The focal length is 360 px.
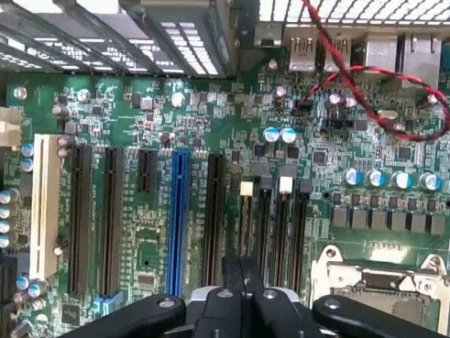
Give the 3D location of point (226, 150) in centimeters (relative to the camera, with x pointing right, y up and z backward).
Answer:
(0.1, 1.1, -21.0)

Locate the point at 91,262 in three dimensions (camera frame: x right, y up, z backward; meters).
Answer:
(-0.082, -0.057, -0.218)

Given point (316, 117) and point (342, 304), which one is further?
point (316, 117)

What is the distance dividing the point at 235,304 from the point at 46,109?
0.177 meters

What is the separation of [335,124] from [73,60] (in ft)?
0.469

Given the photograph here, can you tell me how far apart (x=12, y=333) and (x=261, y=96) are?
0.676 ft

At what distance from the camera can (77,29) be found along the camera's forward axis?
5.13 inches

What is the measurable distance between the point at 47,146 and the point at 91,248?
0.220ft

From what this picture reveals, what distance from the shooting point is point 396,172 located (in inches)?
7.89

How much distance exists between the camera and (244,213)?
187 mm

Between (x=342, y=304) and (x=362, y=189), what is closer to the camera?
(x=342, y=304)

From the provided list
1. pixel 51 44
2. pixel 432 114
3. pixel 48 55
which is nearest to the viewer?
pixel 51 44

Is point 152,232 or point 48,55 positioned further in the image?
point 152,232

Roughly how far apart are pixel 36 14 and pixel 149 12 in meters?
0.042

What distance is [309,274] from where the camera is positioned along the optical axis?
8.24 inches

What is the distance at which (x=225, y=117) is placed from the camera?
0.209 meters

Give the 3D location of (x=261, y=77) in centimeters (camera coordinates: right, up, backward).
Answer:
(2.1, 5.2, -20.6)

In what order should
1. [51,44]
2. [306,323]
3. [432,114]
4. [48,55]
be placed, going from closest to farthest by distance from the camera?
1. [306,323]
2. [51,44]
3. [48,55]
4. [432,114]

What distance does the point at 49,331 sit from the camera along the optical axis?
8.84 inches

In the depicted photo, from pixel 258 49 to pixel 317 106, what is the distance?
0.047 meters

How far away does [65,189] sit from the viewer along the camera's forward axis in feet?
0.714

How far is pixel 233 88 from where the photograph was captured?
0.682ft

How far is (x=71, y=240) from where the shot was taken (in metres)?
0.210
